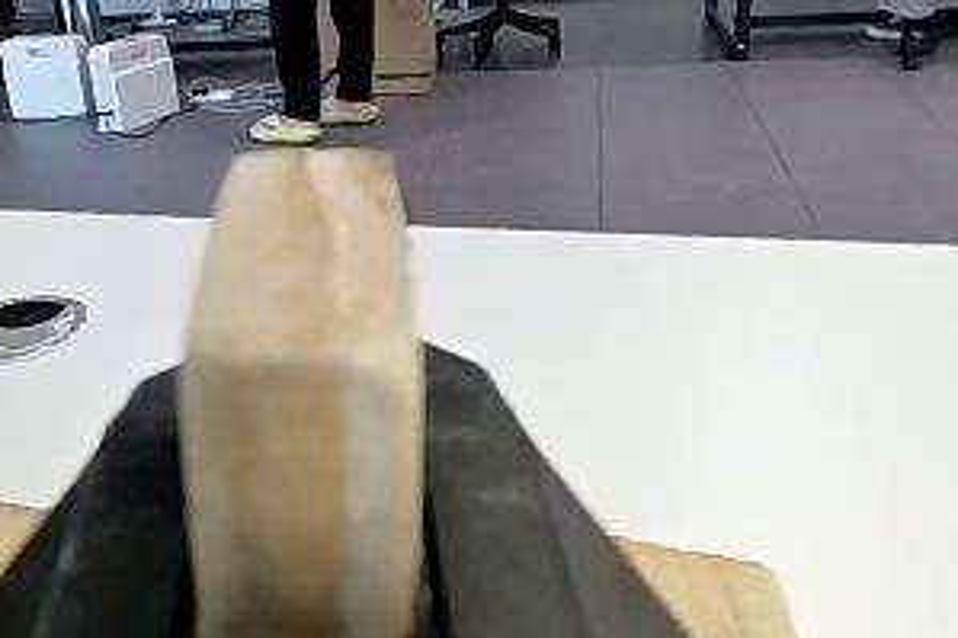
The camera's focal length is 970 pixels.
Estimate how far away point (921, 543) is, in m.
0.231
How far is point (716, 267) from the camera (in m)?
0.370
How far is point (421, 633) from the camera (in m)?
0.061
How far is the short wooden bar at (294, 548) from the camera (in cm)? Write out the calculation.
Physical size ≈ 1.5 cm
Edge pixels: (189, 550), (423, 547)
Size in pixels = √((423 - 189)² + (550 - 547)²) = 234 px
Distance = focal length · physical size / size in pixels = 970 · 1.5 / 234 = 6.2 cm
